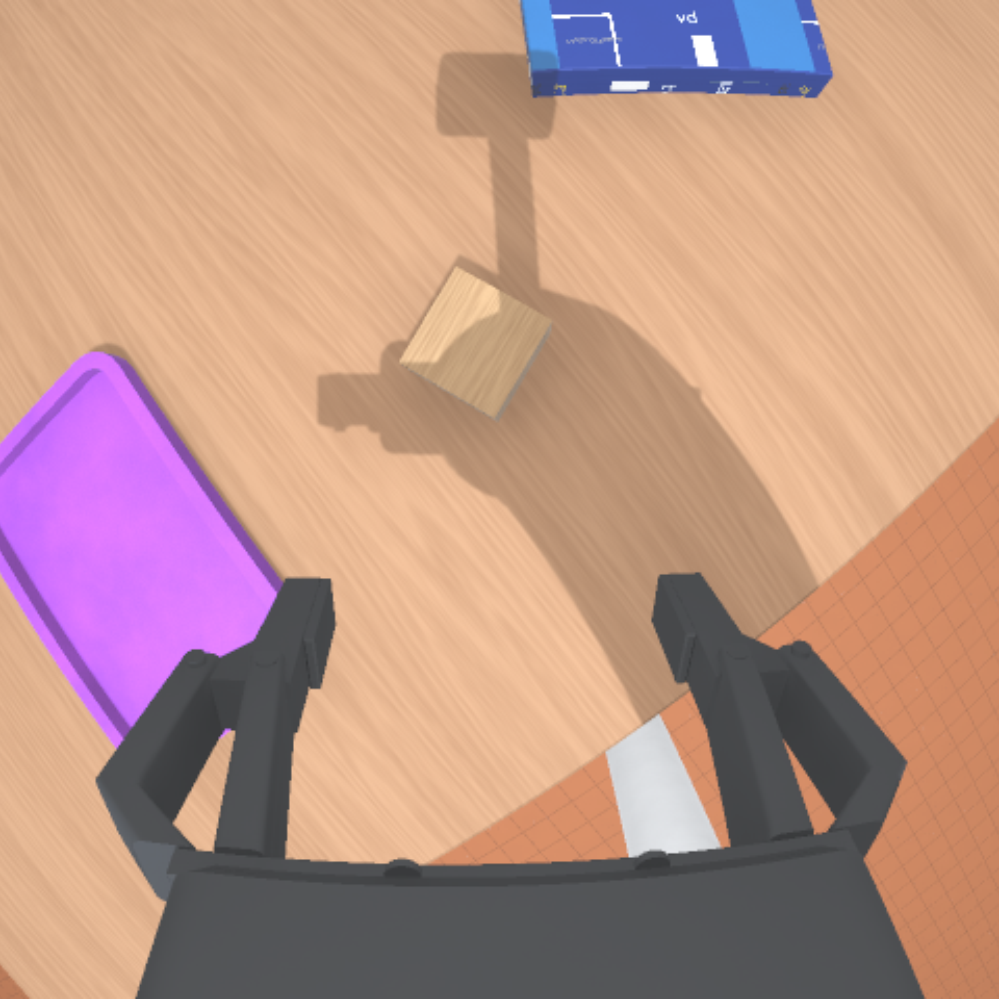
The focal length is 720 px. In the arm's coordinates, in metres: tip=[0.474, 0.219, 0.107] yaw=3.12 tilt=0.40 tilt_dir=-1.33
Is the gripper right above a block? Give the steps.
Block: at (477, 344)
Spot straight below the gripper: (511, 541)
Gap right in the image ≈ -0.012 m
Gap up in the image ≈ 0.078 m
Image right, in the arm's axes = (cos(yaw), sin(yaw)) = (cos(3.12), sin(3.12)) = (-1.000, 0.022)
Image up, in the arm's axes = (-sin(yaw), cos(yaw)) = (-0.022, -1.000)
Move = gap right × image right + gap up × image up = -0.012 × (-1.000, 0.022) + 0.078 × (-0.022, -1.000) = (0.010, -0.078) m
Goal = tip + move = (0.474, 0.219) + (0.010, -0.078) = (0.484, 0.141) m
Length of the move = √(0.010² + (-0.078)²) = 0.079 m
Lined up (within 0.02 m)? 0.079 ≥ 0.02, so no
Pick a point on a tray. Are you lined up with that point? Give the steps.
Tray: at (115, 542)
Spot straight below the gripper: (511, 541)
Gap right in the image ≈ -0.186 m
Gap up in the image ≈ -0.003 m
Image right, in the arm's axes = (cos(yaw), sin(yaw)) = (cos(3.12), sin(3.12)) = (-1.000, 0.022)
Image up, in the arm's axes = (-sin(yaw), cos(yaw)) = (-0.022, -1.000)
Move = gap right × image right + gap up × image up = -0.186 × (-1.000, 0.022) + (-0.003) × (-0.022, -1.000) = (0.186, -0.001) m
Goal = tip + move = (0.474, 0.219) + (0.186, -0.001) = (0.660, 0.218) m
Length of the move = √(0.186² + (-0.001)²) = 0.186 m
Lined up (within 0.02 m)? 0.186 ≥ 0.02, so no
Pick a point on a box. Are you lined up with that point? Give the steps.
Box: at (675, 46)
Spot straight below the gripper: (511, 541)
Gap right in the image ≈ 0.076 m
Gap up in the image ≈ 0.212 m
Image right, in the arm's axes = (cos(yaw), sin(yaw)) = (cos(3.12), sin(3.12)) = (-1.000, 0.022)
Image up, in the arm's axes = (-sin(yaw), cos(yaw)) = (-0.022, -1.000)
Move = gap right × image right + gap up × image up = 0.076 × (-1.000, 0.022) + 0.212 × (-0.022, -1.000) = (-0.081, -0.210) m
Goal = tip + move = (0.474, 0.219) + (-0.081, -0.210) = (0.393, 0.009) m
Length of the move = √((-0.081)² + (-0.210)²) = 0.225 m
Lined up (within 0.02 m)? 0.225 ≥ 0.02, so no
